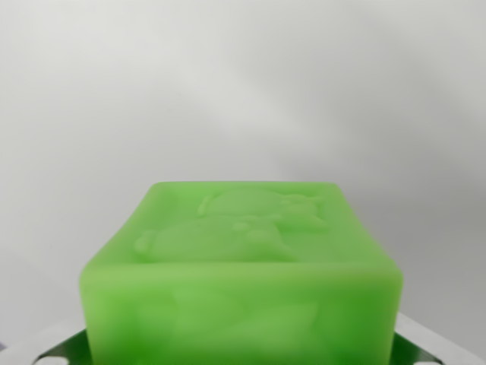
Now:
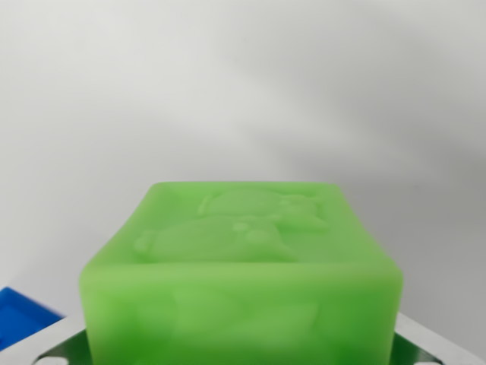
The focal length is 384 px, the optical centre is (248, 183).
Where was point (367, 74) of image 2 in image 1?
[292, 140]
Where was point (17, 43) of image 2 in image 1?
out of view
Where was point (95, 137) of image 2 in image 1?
[23, 163]
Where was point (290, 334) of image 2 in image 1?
moved
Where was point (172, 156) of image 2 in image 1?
[99, 191]
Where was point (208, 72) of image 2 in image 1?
[141, 118]
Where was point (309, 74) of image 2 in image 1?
[238, 134]
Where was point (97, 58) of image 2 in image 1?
[34, 90]
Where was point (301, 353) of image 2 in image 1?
moved
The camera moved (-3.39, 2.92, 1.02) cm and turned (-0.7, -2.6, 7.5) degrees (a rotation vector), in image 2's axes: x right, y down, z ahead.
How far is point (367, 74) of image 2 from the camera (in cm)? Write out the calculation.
Same point in image 1: (292, 140)
Lens distortion: small
With the camera's turn undone = (292, 140) rotated by (0.7, 2.6, -7.5) degrees = (303, 128)
Shift in x = 303 - 367 = -64 px
Pixels from centre = 303 - 248 = 55 px
Depth = (focal length * move right - pixels from centre * move ahead) / shift = (384 * (-3.39) - 55 * 1.02) / (-64) = (-1301.76 - 56.1) / (-64) = -1357.86 / (-64) = 21.2 cm
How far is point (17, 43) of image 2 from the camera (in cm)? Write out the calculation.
Same point in image 1: out of view, so can't triangulate
Depth ≈ 21.0 cm
